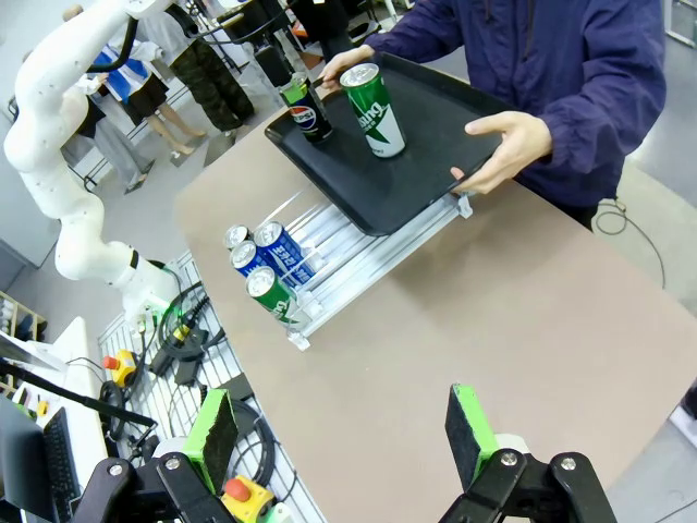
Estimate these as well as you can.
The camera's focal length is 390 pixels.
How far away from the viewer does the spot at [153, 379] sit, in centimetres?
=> The spot at [153, 379] sits about 96.3cm away.
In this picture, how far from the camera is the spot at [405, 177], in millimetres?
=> Around 550mm.
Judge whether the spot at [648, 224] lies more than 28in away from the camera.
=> yes
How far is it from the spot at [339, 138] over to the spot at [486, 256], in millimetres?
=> It comes to 317mm.
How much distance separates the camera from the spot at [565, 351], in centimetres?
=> Approximately 48.7cm.
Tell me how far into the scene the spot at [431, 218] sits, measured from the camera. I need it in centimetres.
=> It's 68.1cm away.
